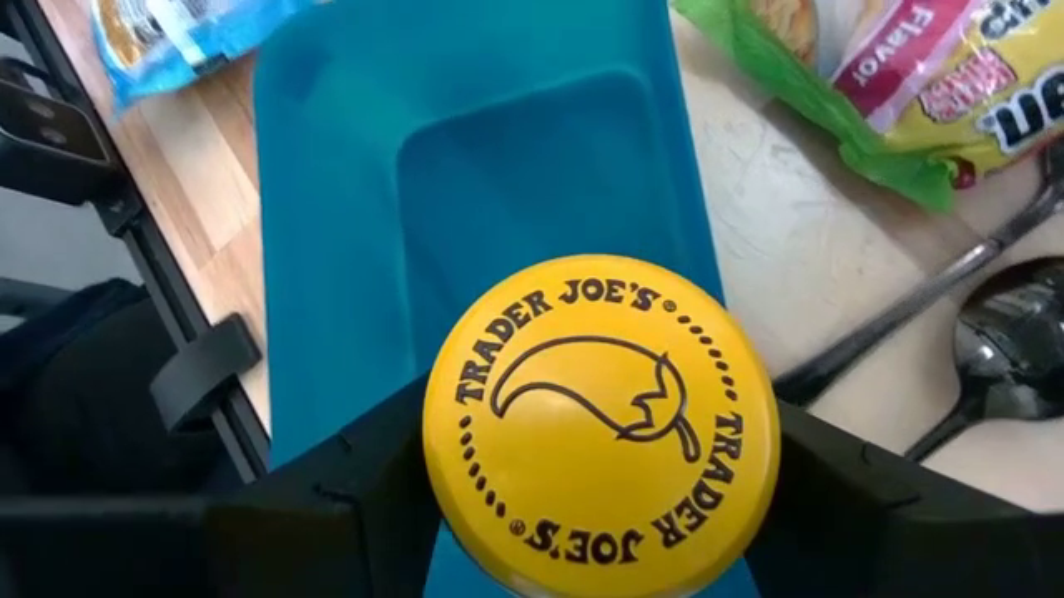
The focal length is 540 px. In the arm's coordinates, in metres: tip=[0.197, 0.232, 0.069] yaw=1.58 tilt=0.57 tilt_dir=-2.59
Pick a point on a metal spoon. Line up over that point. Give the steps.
Metal spoon: pixel (1014, 333)
Going straight down, the gripper lands at: (584, 393)
Gap right in the image ≈ 0.108 m
Gap up in the image ≈ 0.016 m
Image right, in the arm's axes = (cos(yaw), sin(yaw)) = (cos(1.58), sin(1.58)) = (-0.009, 1.000)
Image up, in the arm's axes = (-sin(yaw), cos(yaw)) = (-1.000, -0.009)
Move = gap right × image right + gap up × image up = 0.108 × (-0.009, 1.000) + 0.016 × (-1.000, -0.009) = (-0.017, 0.108) m
New position = tip + move = (0.197, 0.232) + (-0.017, 0.108) = (0.180, 0.340) m
Length of the move = √((-0.017)² + 0.108²) = 0.109 m
Lined up to begin with (within 0.02 m)? 0.109 ≥ 0.02, so no
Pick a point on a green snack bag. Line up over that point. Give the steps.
Green snack bag: pixel (900, 83)
Going straight down, the gripper lands at: (584, 393)
Gap right in the image ≈ 0.076 m
Gap up in the image ≈ 0.082 m
Image right, in the arm's axes = (cos(yaw), sin(yaw)) = (cos(1.58), sin(1.58)) = (-0.009, 1.000)
Image up, in the arm's axes = (-sin(yaw), cos(yaw)) = (-1.000, -0.009)
Move = gap right × image right + gap up × image up = 0.076 × (-0.009, 1.000) + 0.082 × (-1.000, -0.009) = (-0.083, 0.075) m
New position = tip + move = (0.197, 0.232) + (-0.083, 0.075) = (0.114, 0.307) m
Length of the move = √((-0.083)² + 0.075²) = 0.112 m
Lined up to begin with (within 0.02 m)? 0.112 ≥ 0.02, so no
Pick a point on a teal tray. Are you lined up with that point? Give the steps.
Teal tray: pixel (482, 150)
Going straight down, the gripper lands at: (584, 393)
Gap right in the image ≈ -0.058 m
Gap up in the image ≈ 0.091 m
Image right, in the arm's axes = (cos(yaw), sin(yaw)) = (cos(1.58), sin(1.58)) = (-0.009, 1.000)
Image up, in the arm's axes = (-sin(yaw), cos(yaw)) = (-1.000, -0.009)
Move = gap right × image right + gap up × image up = -0.058 × (-0.009, 1.000) + 0.091 × (-1.000, -0.009) = (-0.090, -0.059) m
New position = tip + move = (0.197, 0.232) + (-0.090, -0.059) = (0.107, 0.173) m
Length of the move = √((-0.090)² + (-0.059)²) = 0.108 m
Lined up (within 0.02 m)? 0.108 ≥ 0.02, so no
